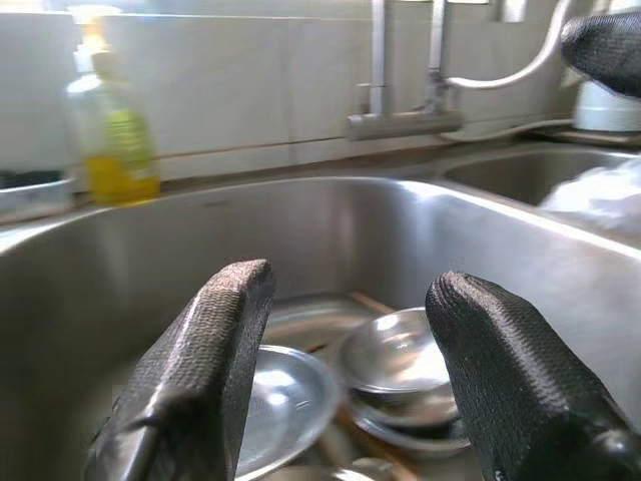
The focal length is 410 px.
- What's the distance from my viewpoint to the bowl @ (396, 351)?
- 41.7cm
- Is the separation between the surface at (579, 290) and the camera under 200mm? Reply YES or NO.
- NO
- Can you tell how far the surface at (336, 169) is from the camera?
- 54.9cm
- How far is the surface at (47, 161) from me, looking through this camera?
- 44.5cm
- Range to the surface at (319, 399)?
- 36.8cm
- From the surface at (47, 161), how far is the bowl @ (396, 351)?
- 43.1cm
